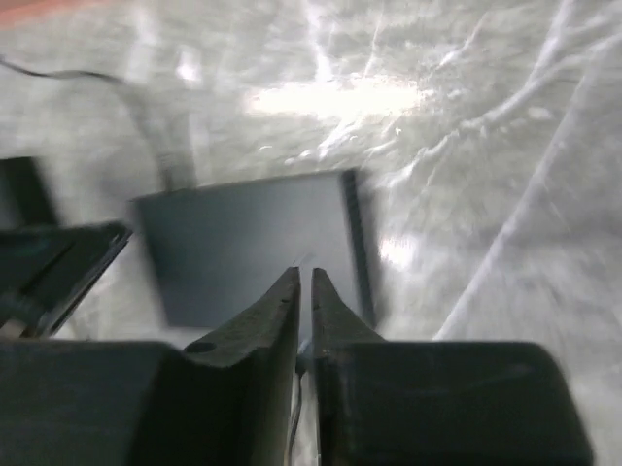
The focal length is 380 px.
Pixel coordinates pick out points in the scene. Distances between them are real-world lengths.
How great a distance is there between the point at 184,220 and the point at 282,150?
7.9 centimetres

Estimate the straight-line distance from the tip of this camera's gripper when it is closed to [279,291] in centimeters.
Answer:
3.4

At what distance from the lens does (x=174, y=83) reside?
0.828ft

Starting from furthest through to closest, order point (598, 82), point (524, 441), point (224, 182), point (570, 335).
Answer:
point (224, 182) > point (570, 335) > point (598, 82) > point (524, 441)

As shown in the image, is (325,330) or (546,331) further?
(546,331)

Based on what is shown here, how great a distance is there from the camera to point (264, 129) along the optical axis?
23.5 centimetres

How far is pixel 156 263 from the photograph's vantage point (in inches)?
10.60

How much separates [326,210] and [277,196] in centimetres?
2.9

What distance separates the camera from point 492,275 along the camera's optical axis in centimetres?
20.3

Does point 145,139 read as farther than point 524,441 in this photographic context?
Yes

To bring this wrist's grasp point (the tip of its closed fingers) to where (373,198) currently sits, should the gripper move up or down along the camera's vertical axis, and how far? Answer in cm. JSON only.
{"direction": "up", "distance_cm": 3.7}

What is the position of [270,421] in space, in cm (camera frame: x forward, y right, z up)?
(8.9, -1.1, -4.5)

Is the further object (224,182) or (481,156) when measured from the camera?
(224,182)

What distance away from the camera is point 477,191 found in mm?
195

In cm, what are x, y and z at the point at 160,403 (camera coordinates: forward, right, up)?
(3.9, -1.6, -1.8)

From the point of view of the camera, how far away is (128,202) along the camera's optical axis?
0.987 ft

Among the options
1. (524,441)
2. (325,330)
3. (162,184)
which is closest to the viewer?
(524,441)

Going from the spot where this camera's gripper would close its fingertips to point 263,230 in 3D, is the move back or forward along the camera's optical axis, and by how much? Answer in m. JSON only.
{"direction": "forward", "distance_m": 0.075}

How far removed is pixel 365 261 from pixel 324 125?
0.271 feet

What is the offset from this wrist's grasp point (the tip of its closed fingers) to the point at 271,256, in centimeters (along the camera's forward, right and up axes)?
(7.7, -2.2, 0.3)

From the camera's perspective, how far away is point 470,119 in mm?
188

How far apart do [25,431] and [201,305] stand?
0.241 meters

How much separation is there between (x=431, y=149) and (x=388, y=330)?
113 millimetres

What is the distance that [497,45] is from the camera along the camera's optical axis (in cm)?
17.5

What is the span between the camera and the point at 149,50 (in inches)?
10.00

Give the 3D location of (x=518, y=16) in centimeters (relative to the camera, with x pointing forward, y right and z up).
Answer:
(16.9, 8.9, 9.5)

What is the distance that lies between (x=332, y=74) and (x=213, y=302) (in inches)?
6.40
